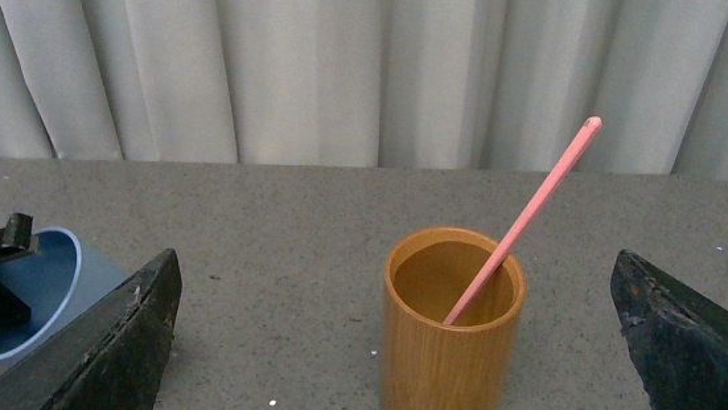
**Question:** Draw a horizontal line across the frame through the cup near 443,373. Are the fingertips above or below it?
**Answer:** above

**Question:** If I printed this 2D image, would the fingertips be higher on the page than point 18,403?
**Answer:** yes

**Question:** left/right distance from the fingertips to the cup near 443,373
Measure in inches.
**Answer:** 1.9 to the right

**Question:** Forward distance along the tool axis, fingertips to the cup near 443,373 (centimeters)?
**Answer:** 11.7

